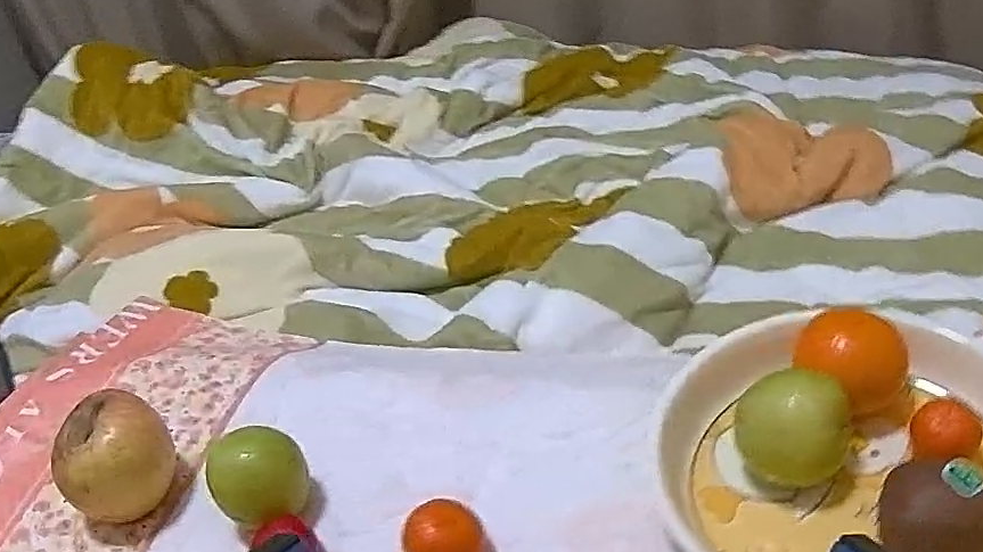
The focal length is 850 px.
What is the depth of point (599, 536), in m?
0.39
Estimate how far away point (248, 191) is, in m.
1.07
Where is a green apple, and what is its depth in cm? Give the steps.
Location: (795, 415)
Edges: (792, 369), (792, 487)
Span in the image = 487 − 369 = 118 px
Real span ≈ 5.3 cm
Depth = focal length × real span / span in the image = 850 × 5.3 / 118 = 38.2 cm
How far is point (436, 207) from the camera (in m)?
0.99
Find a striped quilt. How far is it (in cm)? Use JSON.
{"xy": [498, 184], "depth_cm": 105.0}
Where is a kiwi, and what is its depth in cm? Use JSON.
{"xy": [948, 518], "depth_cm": 31.8}
